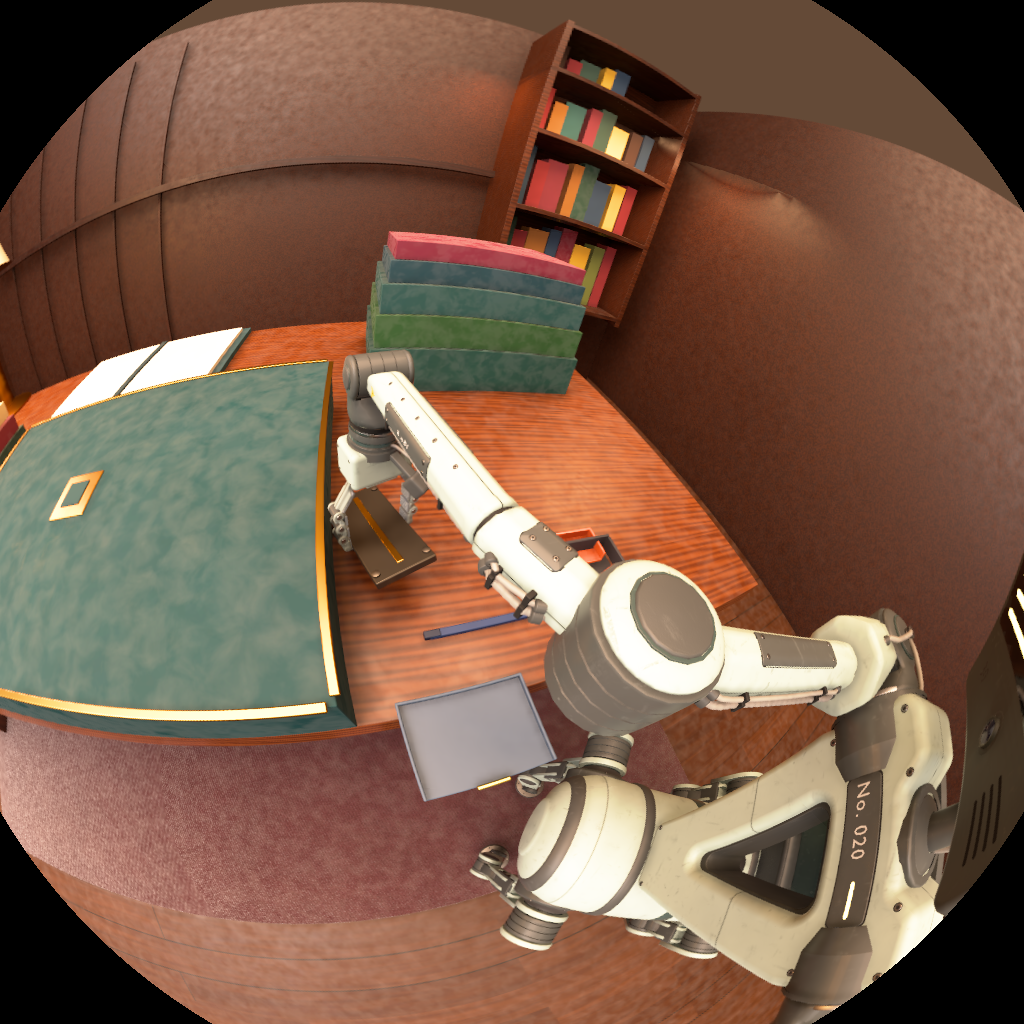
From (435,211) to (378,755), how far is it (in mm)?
2828

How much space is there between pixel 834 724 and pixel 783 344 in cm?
215.9

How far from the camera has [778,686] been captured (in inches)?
6.91

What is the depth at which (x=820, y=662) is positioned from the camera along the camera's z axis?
18.1cm

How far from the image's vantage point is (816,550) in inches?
59.08

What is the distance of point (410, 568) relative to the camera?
44.4cm

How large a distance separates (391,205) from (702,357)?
2300 millimetres

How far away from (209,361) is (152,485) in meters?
0.751

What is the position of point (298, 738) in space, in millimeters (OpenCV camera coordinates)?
(-286, 304, 352)

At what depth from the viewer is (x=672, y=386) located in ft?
7.793

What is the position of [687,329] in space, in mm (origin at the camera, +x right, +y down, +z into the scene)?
(1263, -1313, 2129)

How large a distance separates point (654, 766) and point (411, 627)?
1149 millimetres

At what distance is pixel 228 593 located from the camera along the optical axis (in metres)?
0.312

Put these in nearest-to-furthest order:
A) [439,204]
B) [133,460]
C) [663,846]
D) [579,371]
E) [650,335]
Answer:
1. [663,846]
2. [133,460]
3. [439,204]
4. [650,335]
5. [579,371]

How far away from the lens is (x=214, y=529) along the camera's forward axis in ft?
1.174

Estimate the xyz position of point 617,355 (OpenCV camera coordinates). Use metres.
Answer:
(0.931, -1.382, 2.859)

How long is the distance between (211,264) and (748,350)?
3476 millimetres

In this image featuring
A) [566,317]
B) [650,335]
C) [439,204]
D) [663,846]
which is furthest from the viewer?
[650,335]

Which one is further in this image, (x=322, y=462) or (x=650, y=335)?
(x=650, y=335)

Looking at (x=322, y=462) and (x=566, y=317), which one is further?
(x=566, y=317)

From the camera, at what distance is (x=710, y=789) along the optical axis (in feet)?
1.822

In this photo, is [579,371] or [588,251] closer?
[588,251]

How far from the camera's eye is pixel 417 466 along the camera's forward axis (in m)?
0.255
